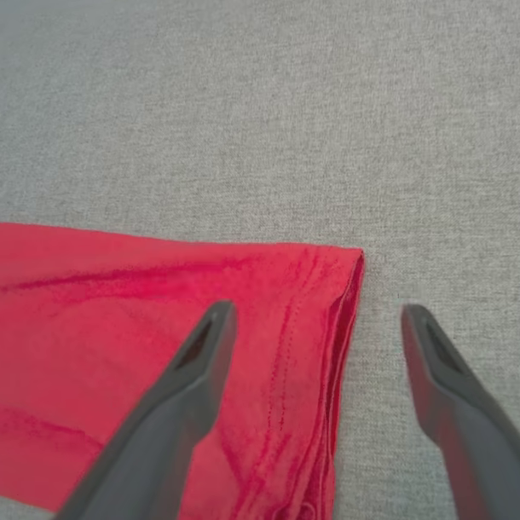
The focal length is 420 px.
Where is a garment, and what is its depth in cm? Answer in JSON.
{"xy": [268, 448], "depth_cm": 16.2}
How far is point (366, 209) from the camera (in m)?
0.182
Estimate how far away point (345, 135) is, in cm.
19.8
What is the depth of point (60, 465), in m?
0.185
